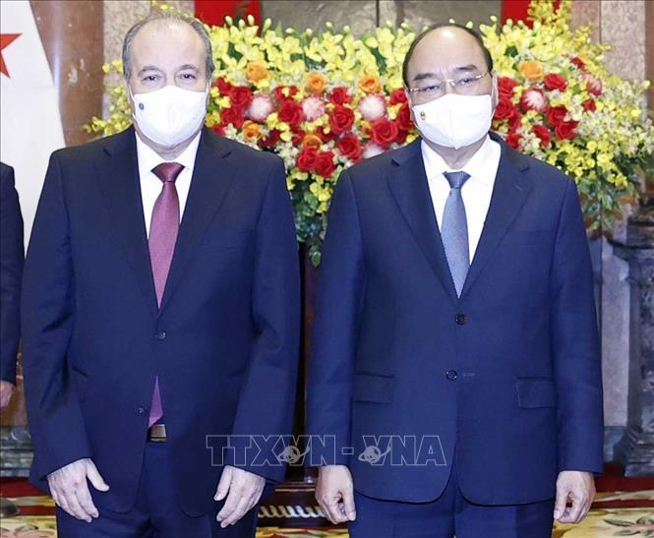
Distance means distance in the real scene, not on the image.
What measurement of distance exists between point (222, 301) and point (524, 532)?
0.88 meters

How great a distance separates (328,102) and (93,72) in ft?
9.96

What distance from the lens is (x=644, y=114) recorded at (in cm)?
1212

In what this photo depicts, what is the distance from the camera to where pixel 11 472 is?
11.9 meters

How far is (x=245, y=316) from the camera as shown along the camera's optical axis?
5949 mm

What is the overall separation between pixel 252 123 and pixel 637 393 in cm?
373

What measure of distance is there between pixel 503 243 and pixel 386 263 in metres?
0.28

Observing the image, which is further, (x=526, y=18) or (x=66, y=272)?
(x=526, y=18)

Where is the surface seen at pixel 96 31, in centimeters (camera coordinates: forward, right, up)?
(1209, -110, 114)

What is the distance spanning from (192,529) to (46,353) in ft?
1.71

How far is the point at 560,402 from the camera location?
5941 millimetres

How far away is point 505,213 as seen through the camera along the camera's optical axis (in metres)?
5.95

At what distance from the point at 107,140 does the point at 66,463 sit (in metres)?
0.97

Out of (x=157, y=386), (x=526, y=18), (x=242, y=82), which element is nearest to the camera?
(x=157, y=386)

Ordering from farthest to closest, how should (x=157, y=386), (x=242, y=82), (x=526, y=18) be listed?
(x=526, y=18) > (x=242, y=82) > (x=157, y=386)

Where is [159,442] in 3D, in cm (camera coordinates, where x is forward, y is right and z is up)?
(577, -38, -40)

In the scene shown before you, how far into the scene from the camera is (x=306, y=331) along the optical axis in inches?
393

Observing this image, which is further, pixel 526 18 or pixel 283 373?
pixel 526 18

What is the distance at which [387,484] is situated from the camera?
584cm

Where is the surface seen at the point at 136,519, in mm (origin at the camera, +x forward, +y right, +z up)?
(5719, -433, -569)

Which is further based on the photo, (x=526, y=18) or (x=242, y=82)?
(x=526, y=18)

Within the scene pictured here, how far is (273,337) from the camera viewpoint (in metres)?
5.84

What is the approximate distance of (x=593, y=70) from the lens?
384 inches
